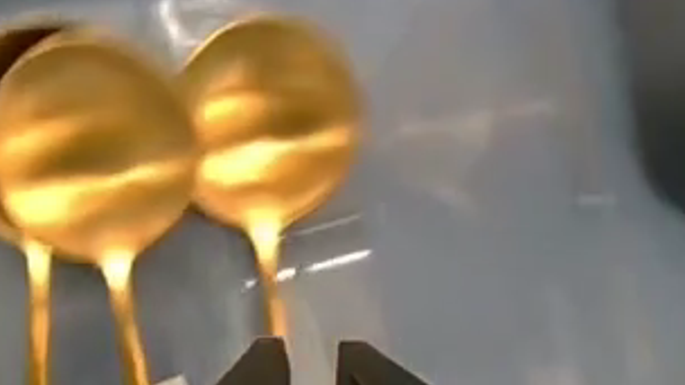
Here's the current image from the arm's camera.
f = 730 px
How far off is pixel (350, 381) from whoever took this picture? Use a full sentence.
Relative to the camera, pixel (350, 381) sits at a depth of 9.0 centimeters.

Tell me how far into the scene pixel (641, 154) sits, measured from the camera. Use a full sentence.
The camera sees pixel (641, 154) at a depth of 24.2 centimeters.

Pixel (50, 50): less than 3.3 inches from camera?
no

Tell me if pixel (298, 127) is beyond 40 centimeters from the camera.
no

